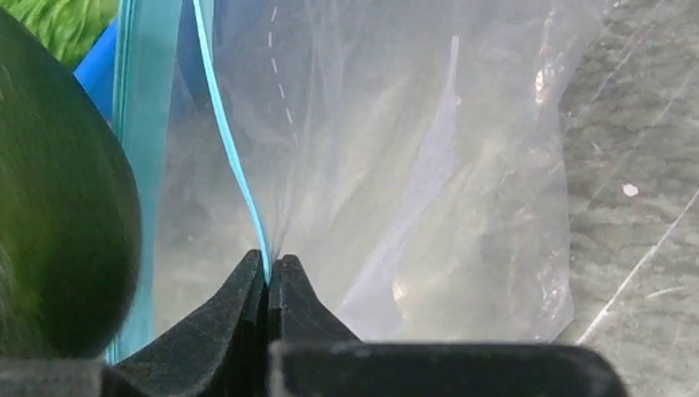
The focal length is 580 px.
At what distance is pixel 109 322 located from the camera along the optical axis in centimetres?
11.6

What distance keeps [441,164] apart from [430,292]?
7.9cm

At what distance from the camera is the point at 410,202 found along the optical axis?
0.374 metres

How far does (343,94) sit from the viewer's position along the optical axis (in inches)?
15.70

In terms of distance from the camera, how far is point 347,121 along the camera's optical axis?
39.5cm

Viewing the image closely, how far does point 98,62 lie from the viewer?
1.019 feet

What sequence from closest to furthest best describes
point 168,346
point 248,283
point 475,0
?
1. point 168,346
2. point 248,283
3. point 475,0

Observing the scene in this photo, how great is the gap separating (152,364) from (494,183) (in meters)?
0.307

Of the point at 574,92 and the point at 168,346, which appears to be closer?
the point at 168,346

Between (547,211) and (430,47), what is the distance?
0.128m

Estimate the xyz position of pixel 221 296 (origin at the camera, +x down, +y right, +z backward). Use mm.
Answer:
(18, -24, -108)

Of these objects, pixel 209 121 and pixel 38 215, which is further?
pixel 209 121

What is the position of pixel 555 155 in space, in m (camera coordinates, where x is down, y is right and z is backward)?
(-0.025, 0.119, -0.351)

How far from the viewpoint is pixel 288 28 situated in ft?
1.365

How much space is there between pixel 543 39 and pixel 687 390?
20.8cm

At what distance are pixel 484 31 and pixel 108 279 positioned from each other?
319 mm

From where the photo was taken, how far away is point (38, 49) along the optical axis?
0.110 metres

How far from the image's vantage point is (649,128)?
338 mm

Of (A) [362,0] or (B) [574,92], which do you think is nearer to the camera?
(B) [574,92]

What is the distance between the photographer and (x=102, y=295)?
11.2 centimetres

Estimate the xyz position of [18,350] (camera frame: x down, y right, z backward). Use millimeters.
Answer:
(28, -62, -103)

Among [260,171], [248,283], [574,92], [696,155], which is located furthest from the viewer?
[260,171]
